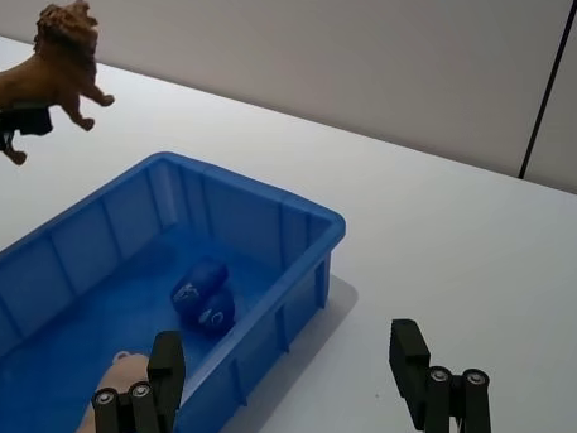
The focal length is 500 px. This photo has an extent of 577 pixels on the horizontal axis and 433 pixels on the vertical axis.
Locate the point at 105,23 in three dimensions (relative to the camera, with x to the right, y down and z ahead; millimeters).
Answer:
(-264, -279, 704)

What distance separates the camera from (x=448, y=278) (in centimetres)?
38.8

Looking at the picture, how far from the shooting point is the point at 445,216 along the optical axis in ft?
1.47

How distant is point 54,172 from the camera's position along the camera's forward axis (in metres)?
0.52

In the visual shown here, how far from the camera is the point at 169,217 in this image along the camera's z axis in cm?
43.2

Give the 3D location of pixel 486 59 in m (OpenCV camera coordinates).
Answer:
(0.178, -0.141, 0.452)

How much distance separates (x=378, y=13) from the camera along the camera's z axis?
48.3 cm

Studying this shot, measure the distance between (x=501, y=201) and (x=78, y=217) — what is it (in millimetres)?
363

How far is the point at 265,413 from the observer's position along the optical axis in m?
0.30

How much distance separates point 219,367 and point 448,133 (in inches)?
14.34

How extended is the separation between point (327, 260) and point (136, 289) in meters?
0.15

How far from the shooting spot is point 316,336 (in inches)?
13.71

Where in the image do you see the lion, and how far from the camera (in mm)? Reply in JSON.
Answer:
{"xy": [49, 65], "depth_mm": 283}

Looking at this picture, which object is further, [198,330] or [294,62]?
[294,62]

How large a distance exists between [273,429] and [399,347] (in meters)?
0.16

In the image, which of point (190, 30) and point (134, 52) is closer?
point (190, 30)

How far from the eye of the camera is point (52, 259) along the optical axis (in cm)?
34.4

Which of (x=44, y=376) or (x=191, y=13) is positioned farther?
(x=191, y=13)
